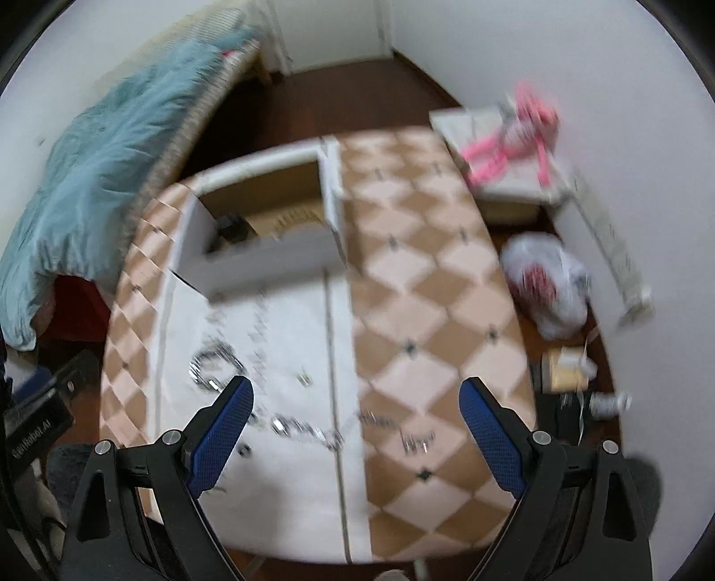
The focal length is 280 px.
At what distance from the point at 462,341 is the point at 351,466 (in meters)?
0.157

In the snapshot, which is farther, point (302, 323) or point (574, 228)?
point (574, 228)

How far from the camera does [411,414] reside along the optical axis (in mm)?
231

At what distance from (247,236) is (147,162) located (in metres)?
0.456

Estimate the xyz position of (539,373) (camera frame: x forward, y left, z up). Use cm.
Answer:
(59.3, -48.5, -18.3)

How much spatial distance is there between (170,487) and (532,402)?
0.924 ft

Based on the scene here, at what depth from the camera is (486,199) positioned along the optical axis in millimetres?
657

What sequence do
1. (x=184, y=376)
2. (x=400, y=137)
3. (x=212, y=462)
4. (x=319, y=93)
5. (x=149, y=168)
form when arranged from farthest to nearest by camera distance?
(x=319, y=93) → (x=149, y=168) → (x=400, y=137) → (x=184, y=376) → (x=212, y=462)

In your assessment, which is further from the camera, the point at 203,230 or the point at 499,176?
the point at 499,176

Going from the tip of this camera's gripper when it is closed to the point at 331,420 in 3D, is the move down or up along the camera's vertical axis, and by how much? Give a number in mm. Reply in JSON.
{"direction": "down", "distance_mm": 70}

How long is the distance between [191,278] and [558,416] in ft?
2.729

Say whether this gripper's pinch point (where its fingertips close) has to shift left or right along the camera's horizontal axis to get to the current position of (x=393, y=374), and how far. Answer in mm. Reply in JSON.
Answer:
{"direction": "right", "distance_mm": 34}

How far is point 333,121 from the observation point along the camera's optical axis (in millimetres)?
1179

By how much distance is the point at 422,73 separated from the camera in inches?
50.39

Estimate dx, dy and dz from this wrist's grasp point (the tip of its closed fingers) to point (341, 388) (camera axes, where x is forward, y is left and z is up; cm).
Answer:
(12.0, 1.4, -4.2)

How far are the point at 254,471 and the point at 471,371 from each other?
0.763 ft

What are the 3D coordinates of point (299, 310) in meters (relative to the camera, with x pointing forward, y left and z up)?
(0.286, 0.059, -0.007)

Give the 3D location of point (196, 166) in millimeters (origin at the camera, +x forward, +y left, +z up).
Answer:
(1196, 874, 760)

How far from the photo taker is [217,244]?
33.7cm

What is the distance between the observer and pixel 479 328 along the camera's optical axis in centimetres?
25.3

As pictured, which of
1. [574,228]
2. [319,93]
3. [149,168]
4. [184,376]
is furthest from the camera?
[319,93]

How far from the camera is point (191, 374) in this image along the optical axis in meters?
0.270

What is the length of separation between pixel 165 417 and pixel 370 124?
1.375m

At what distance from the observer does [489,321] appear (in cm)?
25.4

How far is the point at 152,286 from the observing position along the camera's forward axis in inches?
13.02

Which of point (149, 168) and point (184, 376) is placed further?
point (149, 168)

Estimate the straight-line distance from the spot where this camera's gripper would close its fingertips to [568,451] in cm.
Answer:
9.8
